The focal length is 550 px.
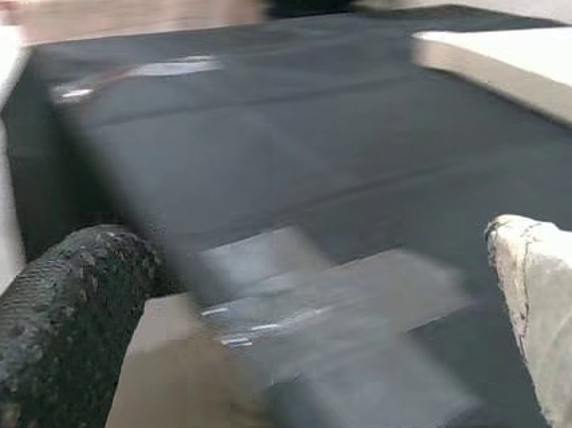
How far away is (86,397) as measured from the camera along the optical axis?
0.244 ft

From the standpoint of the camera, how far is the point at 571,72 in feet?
1.753

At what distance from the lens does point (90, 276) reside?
0.261 feet

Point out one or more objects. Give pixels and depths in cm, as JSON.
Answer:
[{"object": "bags", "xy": [328, 309], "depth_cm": 27.4}]

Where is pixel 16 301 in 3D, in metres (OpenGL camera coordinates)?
(-0.035, -0.011, -0.071)

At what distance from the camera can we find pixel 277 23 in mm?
860

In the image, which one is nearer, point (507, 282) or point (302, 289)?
point (507, 282)

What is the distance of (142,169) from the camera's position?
41.0 centimetres

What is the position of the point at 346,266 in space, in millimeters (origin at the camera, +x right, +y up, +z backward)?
(34, -29, -304)

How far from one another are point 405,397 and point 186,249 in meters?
0.154

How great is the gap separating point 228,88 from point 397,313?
36.7 cm

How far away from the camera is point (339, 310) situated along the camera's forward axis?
0.273 metres

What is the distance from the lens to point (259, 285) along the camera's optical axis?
290 mm

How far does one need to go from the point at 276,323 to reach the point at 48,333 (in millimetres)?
203

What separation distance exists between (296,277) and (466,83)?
1.338 ft

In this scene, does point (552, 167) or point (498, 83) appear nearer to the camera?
point (552, 167)

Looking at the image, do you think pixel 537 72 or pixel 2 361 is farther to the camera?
pixel 537 72

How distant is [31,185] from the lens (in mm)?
810
